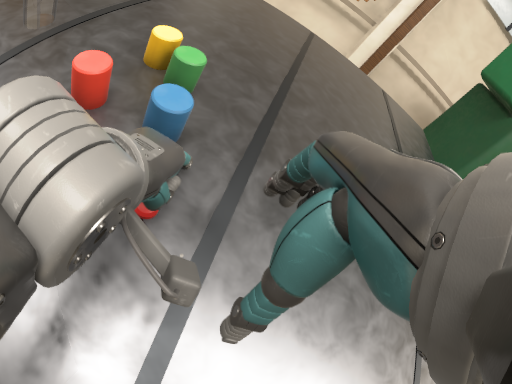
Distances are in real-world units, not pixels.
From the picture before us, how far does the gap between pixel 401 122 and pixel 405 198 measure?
4.121ft

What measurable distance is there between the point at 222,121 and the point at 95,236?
1.245 ft

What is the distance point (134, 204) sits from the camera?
0.531 feet

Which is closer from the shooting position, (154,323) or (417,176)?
(417,176)

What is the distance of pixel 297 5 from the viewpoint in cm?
293.6

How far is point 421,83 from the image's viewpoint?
313.4 cm

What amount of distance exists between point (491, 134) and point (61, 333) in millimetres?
2053

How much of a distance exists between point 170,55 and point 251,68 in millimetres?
239

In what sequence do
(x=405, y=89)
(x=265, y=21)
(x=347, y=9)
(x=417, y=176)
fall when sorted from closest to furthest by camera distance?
(x=417, y=176), (x=265, y=21), (x=347, y=9), (x=405, y=89)

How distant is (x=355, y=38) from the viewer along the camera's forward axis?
3.04m

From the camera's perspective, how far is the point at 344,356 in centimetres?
32.2

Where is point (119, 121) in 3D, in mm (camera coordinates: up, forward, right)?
(102, 337, -197)

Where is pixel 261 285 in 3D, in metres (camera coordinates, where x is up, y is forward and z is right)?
(-0.042, 0.114, 0.002)

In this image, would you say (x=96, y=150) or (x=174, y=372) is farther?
(x=174, y=372)

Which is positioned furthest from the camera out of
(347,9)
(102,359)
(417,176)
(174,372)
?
(347,9)

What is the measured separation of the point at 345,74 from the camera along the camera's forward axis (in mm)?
989

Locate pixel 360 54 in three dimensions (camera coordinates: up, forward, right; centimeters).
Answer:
(173.4, 283.4, 131.8)

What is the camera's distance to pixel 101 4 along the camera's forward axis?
18.10 inches

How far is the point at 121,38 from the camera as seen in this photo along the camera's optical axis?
16.90 inches

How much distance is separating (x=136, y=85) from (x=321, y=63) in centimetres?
75.0

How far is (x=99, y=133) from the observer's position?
0.300ft

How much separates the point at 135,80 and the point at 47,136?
1.273ft

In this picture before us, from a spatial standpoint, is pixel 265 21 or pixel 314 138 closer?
pixel 314 138
